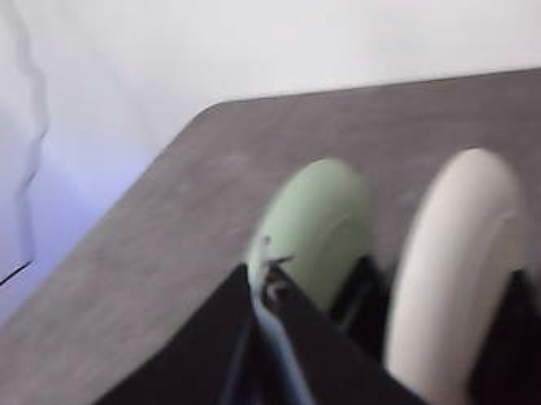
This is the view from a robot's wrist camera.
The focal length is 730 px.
Operator: If you measured from the camera, would the spot at pixel (256, 394) or the spot at pixel (421, 204) be closer?
Robot: The spot at pixel (256, 394), I think.
Operator: What depth would a depth sensor at the camera report for the spot at pixel (509, 152) in centimetres?
Robot: Somewhere near 76.2 cm.
Operator: Using depth, how far is the spot at pixel (509, 152) from the spot at pixel (227, 57) in centimetres?
Robot: Best guess: 52.6 cm.
